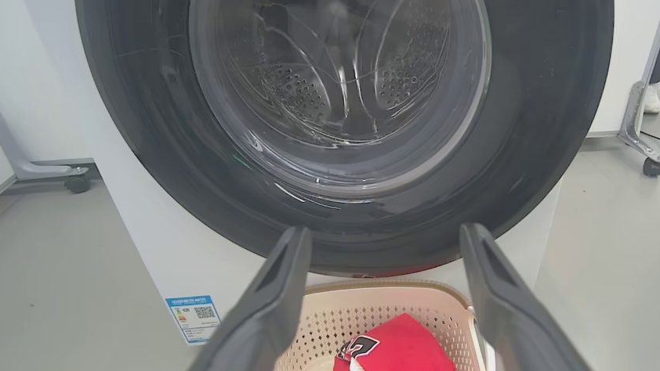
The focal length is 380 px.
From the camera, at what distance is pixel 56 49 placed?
1.378ft

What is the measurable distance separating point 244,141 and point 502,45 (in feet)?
0.981

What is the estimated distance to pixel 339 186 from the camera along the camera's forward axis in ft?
1.534

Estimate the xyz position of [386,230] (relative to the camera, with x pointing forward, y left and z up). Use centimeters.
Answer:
(43.9, -6.5, -5.3)

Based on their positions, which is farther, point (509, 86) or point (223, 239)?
point (223, 239)

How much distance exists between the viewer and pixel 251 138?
0.472 meters

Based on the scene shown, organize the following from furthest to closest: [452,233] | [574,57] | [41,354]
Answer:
1. [41,354]
2. [452,233]
3. [574,57]

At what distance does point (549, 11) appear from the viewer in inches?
11.73

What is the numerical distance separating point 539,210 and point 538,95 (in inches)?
9.05

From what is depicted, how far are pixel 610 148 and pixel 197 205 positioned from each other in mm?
1330

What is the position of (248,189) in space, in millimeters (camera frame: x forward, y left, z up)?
(468, 95, -5)

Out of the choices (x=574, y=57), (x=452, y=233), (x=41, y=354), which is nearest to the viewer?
(x=574, y=57)

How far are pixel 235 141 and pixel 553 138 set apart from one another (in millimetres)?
343

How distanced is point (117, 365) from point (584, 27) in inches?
27.43

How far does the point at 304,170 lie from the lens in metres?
0.480

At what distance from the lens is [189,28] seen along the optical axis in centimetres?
42.0

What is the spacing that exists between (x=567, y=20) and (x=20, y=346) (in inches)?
31.16

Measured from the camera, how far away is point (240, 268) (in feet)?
1.903

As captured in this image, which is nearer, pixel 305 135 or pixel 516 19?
pixel 516 19

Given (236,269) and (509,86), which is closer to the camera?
(509,86)

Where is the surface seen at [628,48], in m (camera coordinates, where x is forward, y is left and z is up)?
(0.991, -0.848, 0.395)

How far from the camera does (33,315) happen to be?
24.79 inches

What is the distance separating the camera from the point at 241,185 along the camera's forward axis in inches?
18.36
